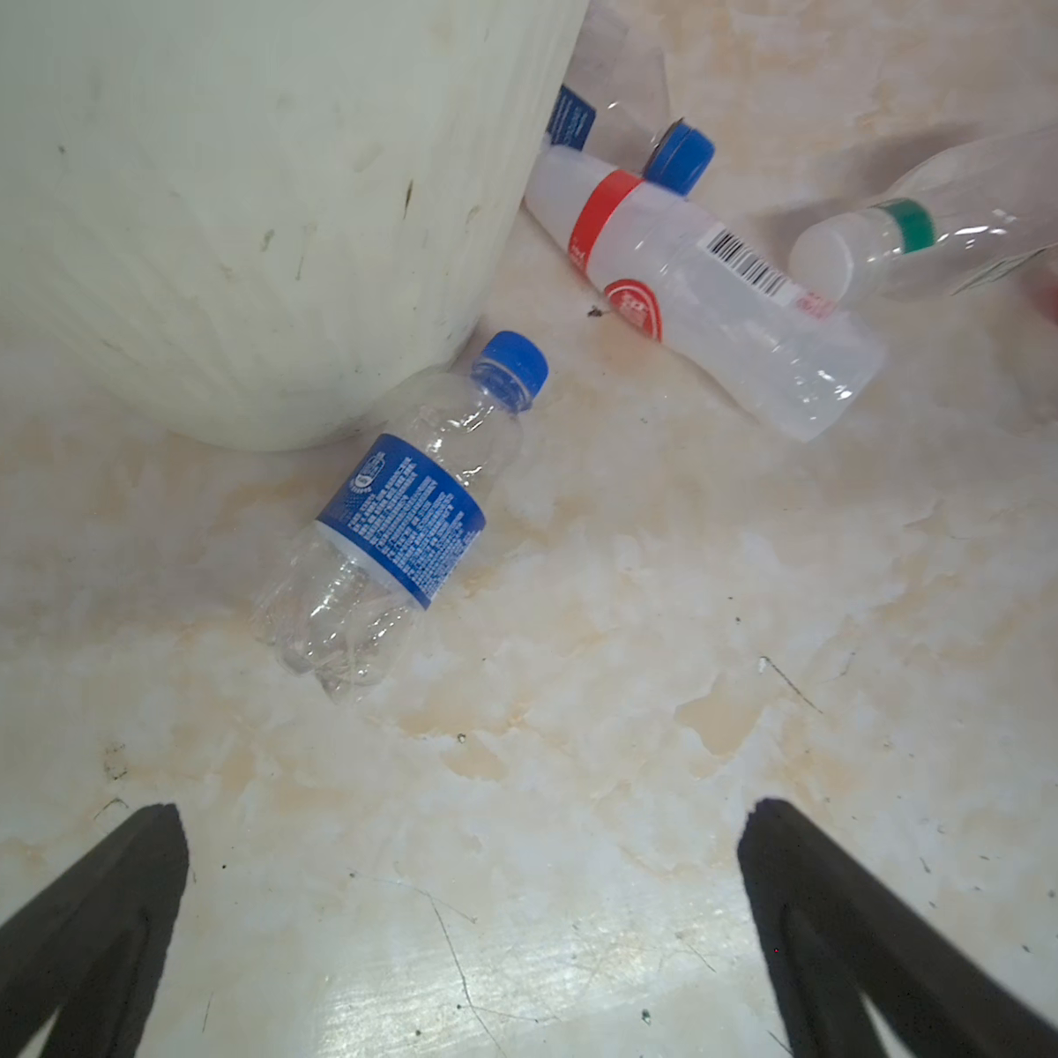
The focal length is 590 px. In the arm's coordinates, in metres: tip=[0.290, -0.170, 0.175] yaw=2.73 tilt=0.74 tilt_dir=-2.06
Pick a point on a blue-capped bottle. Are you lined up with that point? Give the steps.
Blue-capped bottle: pixel (375, 556)
Spot straight below the gripper: (424, 741)
Error right in the image ≈ -0.020 m
Error up in the image ≈ 0.063 m
Image right, in the arm's axes = (cos(yaw), sin(yaw)) = (cos(2.73), sin(2.73)) = (-0.916, 0.400)
Image up, in the arm's axes = (-sin(yaw), cos(yaw)) = (-0.400, -0.916)
Move = error right * image right + error up * image up = -0.020 * (-0.916, 0.400) + 0.063 * (-0.400, -0.916) = (-0.007, -0.066) m
Target = tip + move = (0.290, -0.170) + (-0.007, -0.066) = (0.283, -0.236) m
Length of the move = sqrt((-0.007)^2 + (-0.066)^2) = 0.066 m
Lined up (within 0.02 m)? 0.066 >= 0.02, so no
